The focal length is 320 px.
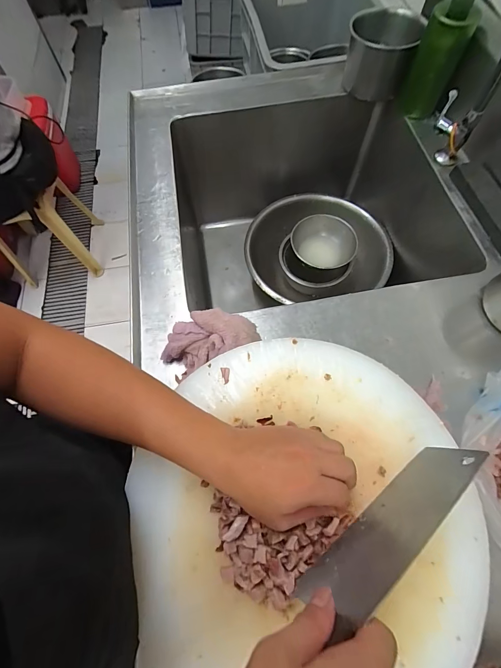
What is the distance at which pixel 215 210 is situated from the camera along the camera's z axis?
3.163ft

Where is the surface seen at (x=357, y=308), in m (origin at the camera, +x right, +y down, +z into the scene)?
(0.168, -0.041, 0.500)

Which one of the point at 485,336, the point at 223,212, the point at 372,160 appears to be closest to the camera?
the point at 485,336

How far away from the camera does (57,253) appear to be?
65.99 inches

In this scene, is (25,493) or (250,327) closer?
(25,493)

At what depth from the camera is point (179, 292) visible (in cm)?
52.5

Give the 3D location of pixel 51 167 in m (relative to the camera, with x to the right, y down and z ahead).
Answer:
(-0.731, -0.615, 1.125)

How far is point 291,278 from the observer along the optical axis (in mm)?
864

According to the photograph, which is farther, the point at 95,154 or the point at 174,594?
the point at 95,154

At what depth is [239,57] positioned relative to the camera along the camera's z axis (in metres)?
1.895

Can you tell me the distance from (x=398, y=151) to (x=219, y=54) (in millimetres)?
1771

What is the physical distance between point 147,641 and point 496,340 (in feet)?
1.955

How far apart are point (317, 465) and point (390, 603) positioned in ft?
0.489

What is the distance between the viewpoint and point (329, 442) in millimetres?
306

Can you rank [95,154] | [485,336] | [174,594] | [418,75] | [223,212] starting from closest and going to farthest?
[174,594] → [485,336] → [418,75] → [223,212] → [95,154]

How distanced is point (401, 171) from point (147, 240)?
0.681 meters

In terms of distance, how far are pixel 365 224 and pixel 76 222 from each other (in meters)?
1.601

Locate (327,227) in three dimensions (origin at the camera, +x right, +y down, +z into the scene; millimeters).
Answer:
(215, -297, 866)

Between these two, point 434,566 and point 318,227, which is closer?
point 434,566

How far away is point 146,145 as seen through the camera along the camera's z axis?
677 millimetres

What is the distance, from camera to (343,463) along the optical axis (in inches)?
11.55

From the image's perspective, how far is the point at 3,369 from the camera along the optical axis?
25.4 centimetres

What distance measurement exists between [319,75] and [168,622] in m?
1.042
